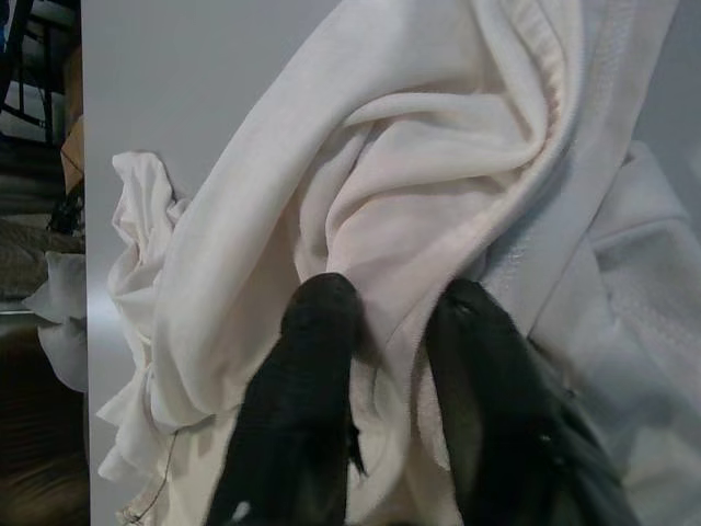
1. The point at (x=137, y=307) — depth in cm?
Around 28.6 cm.
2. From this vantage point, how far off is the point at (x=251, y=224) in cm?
Around 12.0 cm.
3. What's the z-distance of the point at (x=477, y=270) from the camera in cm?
Around 10.2 cm.
